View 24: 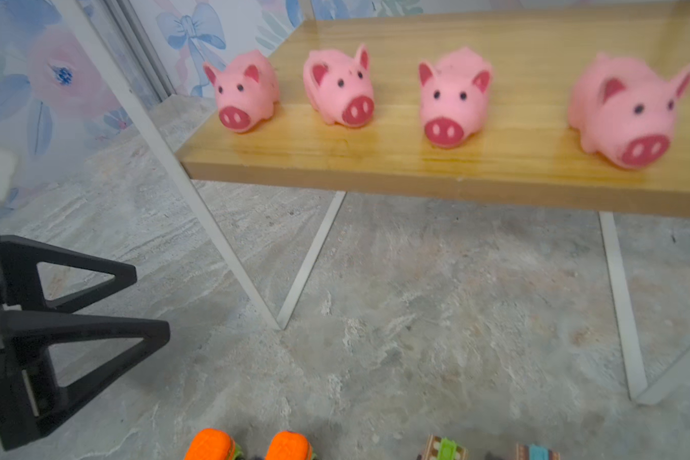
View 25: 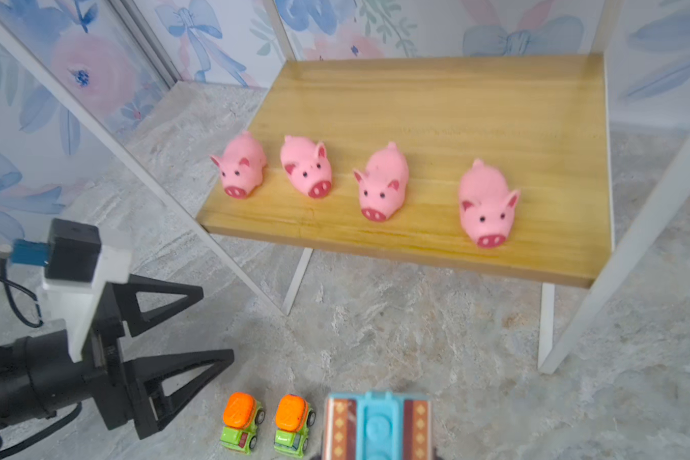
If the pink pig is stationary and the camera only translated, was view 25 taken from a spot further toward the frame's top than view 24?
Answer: yes
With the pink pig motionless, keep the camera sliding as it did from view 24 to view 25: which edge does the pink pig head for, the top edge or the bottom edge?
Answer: the bottom edge
